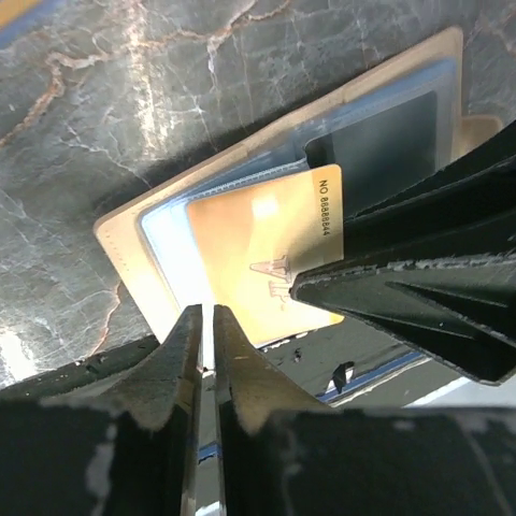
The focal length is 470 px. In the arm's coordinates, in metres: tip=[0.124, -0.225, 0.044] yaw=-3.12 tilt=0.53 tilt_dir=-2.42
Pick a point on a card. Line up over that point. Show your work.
Card: at (268, 226)
Going straight down, the gripper lands at: (170, 263)
Error right in the picture ≈ 0.031 m
Error up in the picture ≈ 0.017 m
Picture right, in the arm's axes = (cos(yaw), sin(yaw)) = (cos(-3.12), sin(-3.12)) = (-1.000, -0.022)
Picture up, in the arm's axes = (-sin(yaw), cos(yaw)) = (0.022, -1.000)
Move = error right · picture right + error up · picture up = 0.031 · (-1.000, -0.022) + 0.017 · (0.022, -1.000) = (-0.031, -0.018) m
Goal = tip + move = (0.124, -0.225) + (-0.031, -0.018) = (0.093, -0.243) m
Length of the move = √((-0.031)² + (-0.018)²) = 0.036 m
Lined up before moving (within 0.02 m)? 0.036 ≥ 0.02, so no
